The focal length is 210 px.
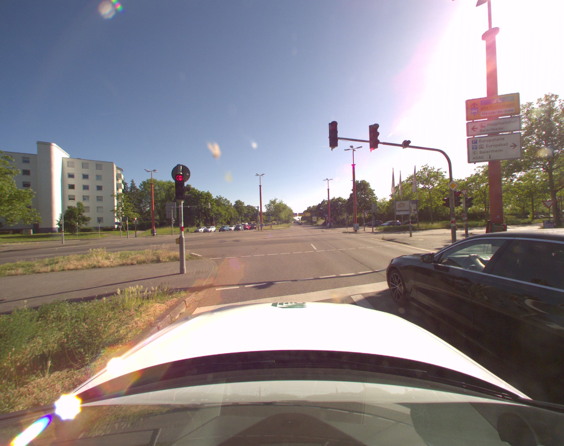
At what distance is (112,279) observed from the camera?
6274mm

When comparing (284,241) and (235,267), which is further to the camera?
(284,241)

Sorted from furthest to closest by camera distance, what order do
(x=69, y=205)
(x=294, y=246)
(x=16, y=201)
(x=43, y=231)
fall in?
1. (x=69, y=205)
2. (x=43, y=231)
3. (x=16, y=201)
4. (x=294, y=246)

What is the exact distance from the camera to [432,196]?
35660 millimetres

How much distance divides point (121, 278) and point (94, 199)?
66.6 metres

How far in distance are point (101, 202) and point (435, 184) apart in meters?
76.7

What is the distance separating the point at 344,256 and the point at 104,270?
374 inches

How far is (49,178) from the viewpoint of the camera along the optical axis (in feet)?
157

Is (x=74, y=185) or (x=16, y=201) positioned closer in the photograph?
(x=16, y=201)

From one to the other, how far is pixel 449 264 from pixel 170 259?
10.0 meters

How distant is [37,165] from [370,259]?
235 ft

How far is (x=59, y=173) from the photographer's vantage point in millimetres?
50311

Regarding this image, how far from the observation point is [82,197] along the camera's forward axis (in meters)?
53.8

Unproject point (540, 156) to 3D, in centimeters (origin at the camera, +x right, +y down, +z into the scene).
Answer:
(2533, -637, 2101)

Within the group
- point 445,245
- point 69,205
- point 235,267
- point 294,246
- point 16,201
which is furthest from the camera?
point 69,205

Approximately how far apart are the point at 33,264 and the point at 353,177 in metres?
32.1

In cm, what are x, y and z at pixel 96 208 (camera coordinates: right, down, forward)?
(-4943, -330, 5521)

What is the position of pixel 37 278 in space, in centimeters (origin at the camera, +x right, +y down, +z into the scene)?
(-809, 181, 686)

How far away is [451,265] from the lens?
107 inches

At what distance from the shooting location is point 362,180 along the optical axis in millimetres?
66715

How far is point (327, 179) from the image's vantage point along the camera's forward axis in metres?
54.4

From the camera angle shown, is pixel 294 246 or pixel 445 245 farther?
pixel 294 246

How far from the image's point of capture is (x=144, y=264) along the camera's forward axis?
8.85 m
